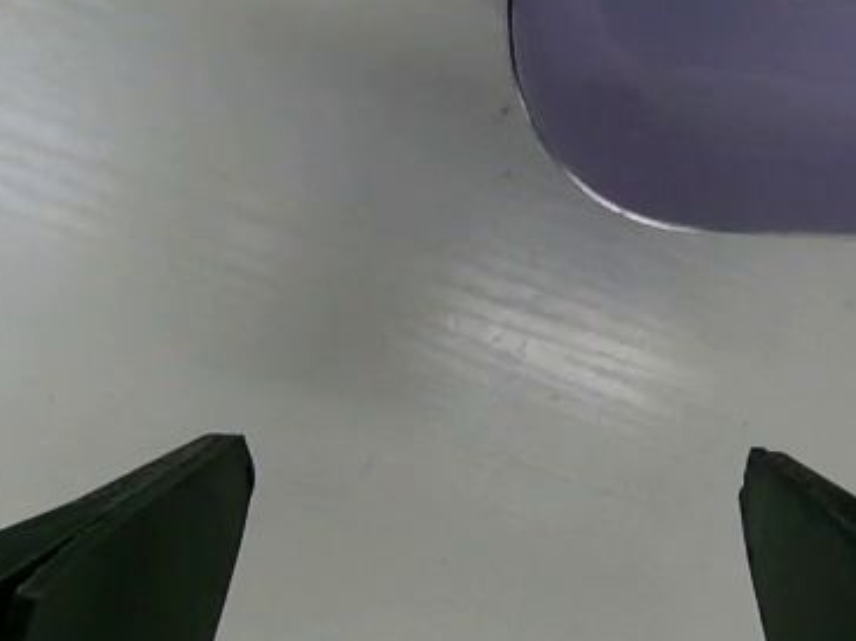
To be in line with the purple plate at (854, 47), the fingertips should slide 84 mm right.
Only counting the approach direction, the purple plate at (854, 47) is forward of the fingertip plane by 116 mm.
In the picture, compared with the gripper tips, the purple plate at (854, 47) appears higher.
